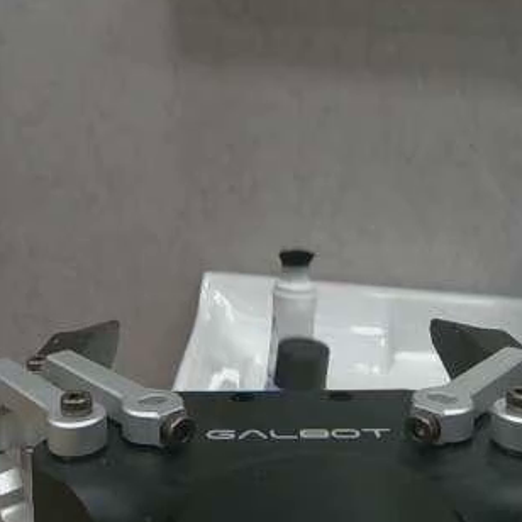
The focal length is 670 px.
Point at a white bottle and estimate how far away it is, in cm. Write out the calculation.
Location: (294, 290)
Opposite edges: (273, 317), (314, 320)
Size in pixels = sqrt((314 - 273)^2 + (320 - 317)^2) = 41 px
True size ≈ 3.4 cm
Distance = focal length * true size / size in pixels = 670 * 3.4 / 41 = 55.6 cm
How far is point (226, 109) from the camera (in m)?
0.75
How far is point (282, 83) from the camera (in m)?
0.74
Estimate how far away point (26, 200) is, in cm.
77.0
